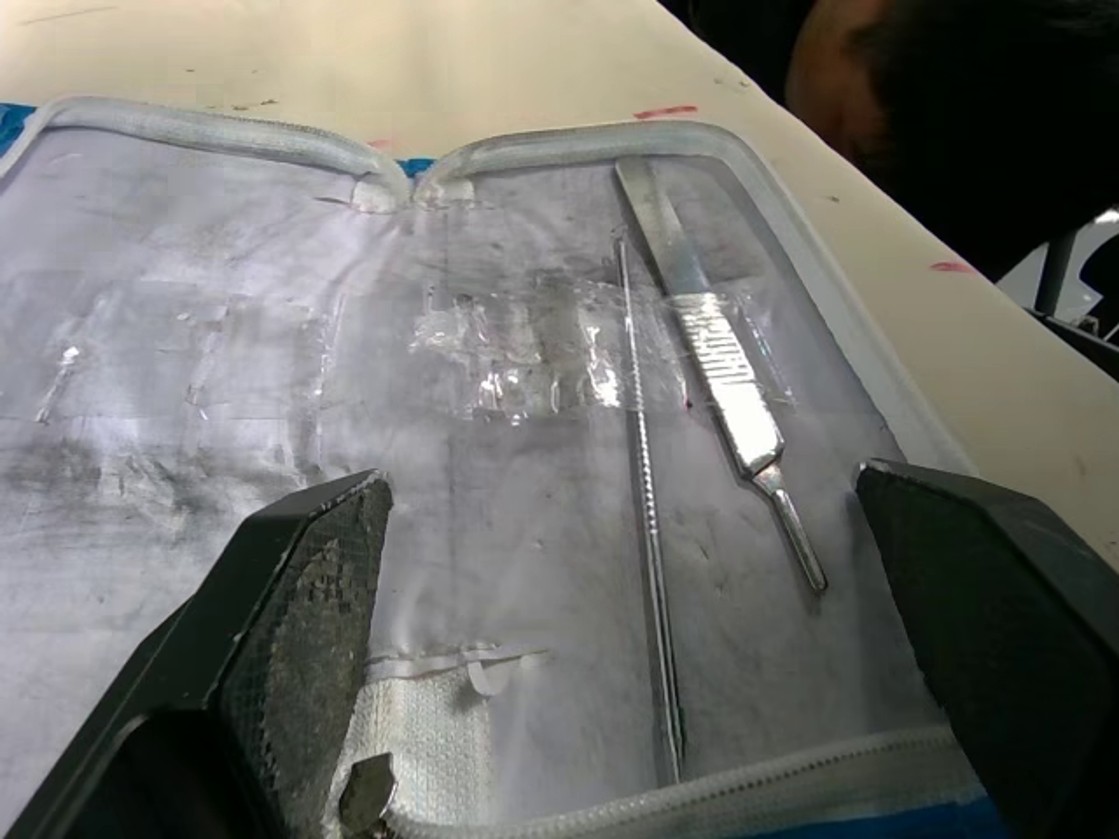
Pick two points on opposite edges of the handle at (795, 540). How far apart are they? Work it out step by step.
Real size ~ 2.1 cm
Opposite edges: (764, 468), (818, 594)
Apparent size = sqrt((818 - 764)**2 + (594 - 468)**2) = 137 px
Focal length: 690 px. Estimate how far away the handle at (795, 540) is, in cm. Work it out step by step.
Distance = focal length * real size / apparent size = 690 * 2.1 / 137 = 10.6 cm
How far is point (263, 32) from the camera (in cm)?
24.0
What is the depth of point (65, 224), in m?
0.14
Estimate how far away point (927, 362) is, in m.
0.13
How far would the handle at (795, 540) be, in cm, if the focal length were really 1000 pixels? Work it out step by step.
Distance = focal length * real size / apparent size = 1000 * 2.1 / 137 = 15.3 cm
